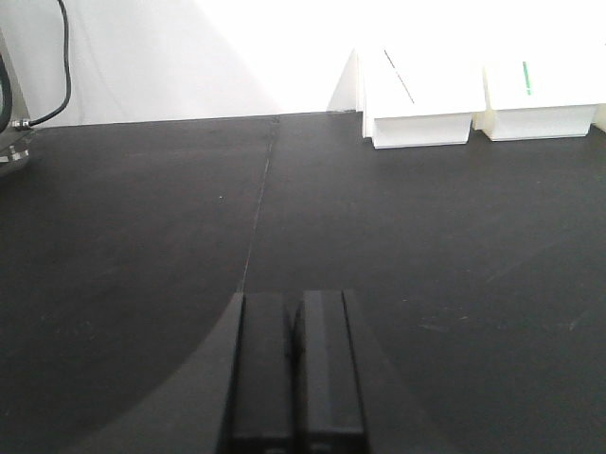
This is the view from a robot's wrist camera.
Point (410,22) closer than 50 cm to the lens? No
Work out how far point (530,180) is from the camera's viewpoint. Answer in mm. 542 mm
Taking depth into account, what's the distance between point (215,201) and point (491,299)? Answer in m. 0.320 m
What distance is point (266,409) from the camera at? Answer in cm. 7.8 cm
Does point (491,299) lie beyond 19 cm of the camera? Yes
